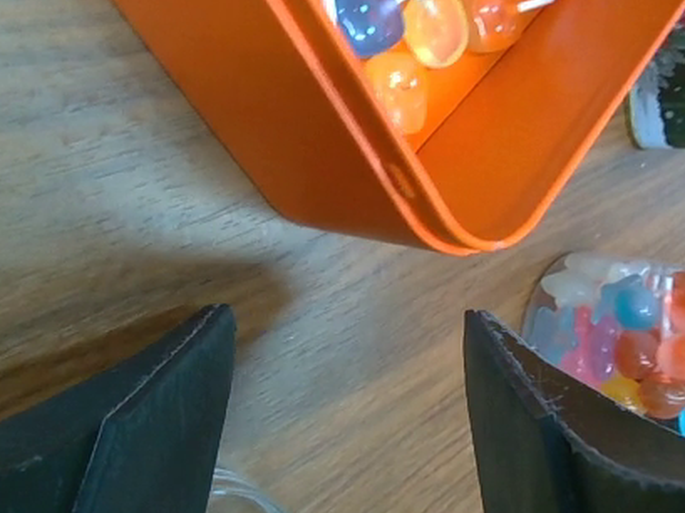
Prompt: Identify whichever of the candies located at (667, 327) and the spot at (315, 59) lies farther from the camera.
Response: the candies located at (667, 327)

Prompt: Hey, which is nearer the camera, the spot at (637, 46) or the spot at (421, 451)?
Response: the spot at (637, 46)

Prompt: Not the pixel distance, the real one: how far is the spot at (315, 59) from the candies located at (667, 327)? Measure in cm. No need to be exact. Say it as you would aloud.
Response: sixteen centimetres

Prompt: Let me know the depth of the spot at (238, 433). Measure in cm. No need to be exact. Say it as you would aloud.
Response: seventeen centimetres

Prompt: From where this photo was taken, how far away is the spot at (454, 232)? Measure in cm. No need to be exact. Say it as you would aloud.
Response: twelve centimetres

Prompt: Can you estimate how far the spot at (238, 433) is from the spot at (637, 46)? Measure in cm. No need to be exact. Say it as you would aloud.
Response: fourteen centimetres

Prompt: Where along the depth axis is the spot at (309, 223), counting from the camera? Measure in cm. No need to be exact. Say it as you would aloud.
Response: sixteen centimetres

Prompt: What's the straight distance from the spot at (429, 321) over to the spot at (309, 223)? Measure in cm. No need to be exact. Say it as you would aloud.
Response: six centimetres

